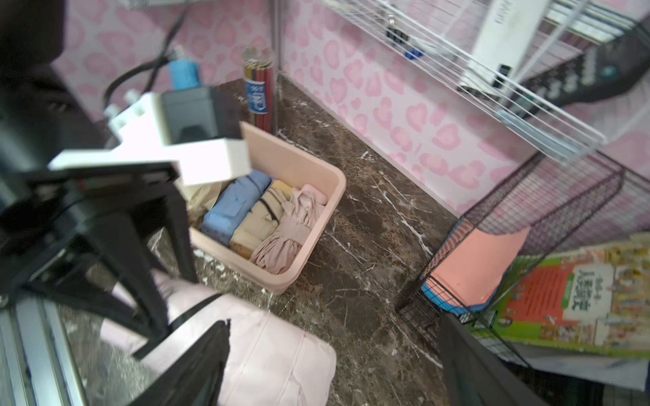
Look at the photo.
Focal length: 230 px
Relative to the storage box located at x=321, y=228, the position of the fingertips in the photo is lower.
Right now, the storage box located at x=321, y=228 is 9.2in from the gripper tips.
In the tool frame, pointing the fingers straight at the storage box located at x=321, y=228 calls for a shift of 0.3in left and 3.4in down.
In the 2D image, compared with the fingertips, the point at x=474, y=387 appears lower.
